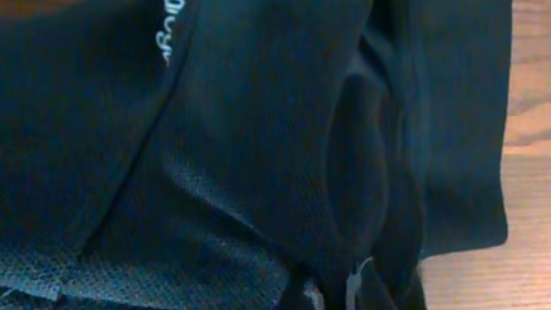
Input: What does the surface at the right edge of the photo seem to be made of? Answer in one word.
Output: Wood
Input: Which of the point at <499, 92> or the point at <515, 252> is the shorter distance from the camera?
Output: The point at <499, 92>.
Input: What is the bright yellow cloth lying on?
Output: The cloth is dark, not yellow; it's on a wood-look surface.
Input: Which is further off, the point at <488, 196> or the point at <426, 11>?
Output: The point at <488, 196>.
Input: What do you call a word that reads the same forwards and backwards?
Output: A palindrome
Input: Tell me how far into the scene the spot at <459, 77> sits, measured from the camera. Roughly is fine.
Output: 26 cm.
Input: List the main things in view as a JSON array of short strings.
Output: ["dark cloth", "white lettering", "wood-look surface", "shiny tips at the bottom edge"]
